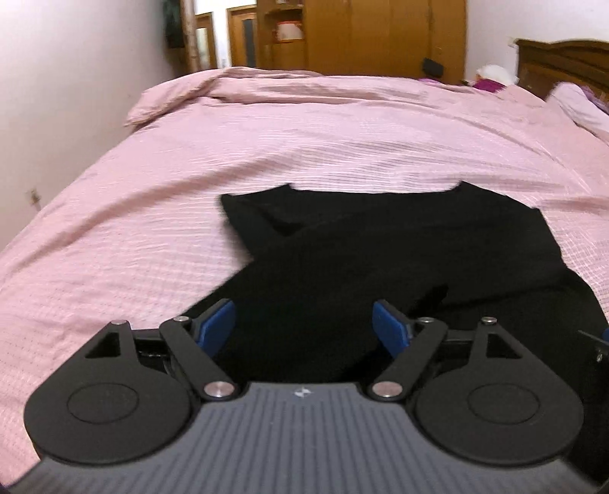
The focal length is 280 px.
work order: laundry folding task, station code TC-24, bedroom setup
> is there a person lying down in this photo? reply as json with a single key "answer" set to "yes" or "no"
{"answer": "no"}
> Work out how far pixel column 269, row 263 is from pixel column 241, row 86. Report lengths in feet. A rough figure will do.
Looks like 3 ft.
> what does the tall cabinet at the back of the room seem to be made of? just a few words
brown wood
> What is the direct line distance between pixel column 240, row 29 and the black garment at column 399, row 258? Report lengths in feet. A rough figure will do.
11 ft
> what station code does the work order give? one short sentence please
the station code is TC-24.
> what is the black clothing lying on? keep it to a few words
the pink bedspread
